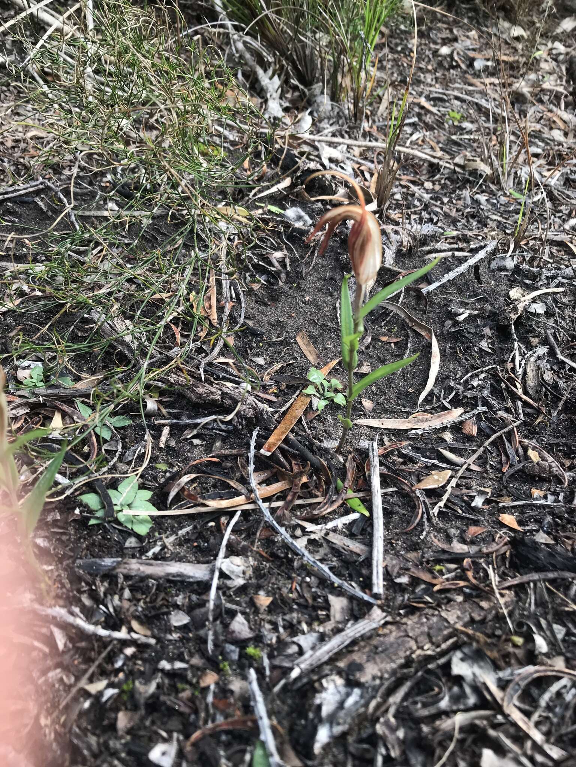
<question>Could you estimate how much farther the surface at [291, 474] is from the camera than the orchid flower seen at [356, 238]?</question>
<answer>approx. 9.5cm</answer>
<question>what is distance of the orchid stem to the camera</question>
<answer>approx. 45.5cm</answer>
<question>Along the viewing direction, how far away is the green grass blade seen at [41, 492]?</question>
<answer>approx. 37.8cm</answer>
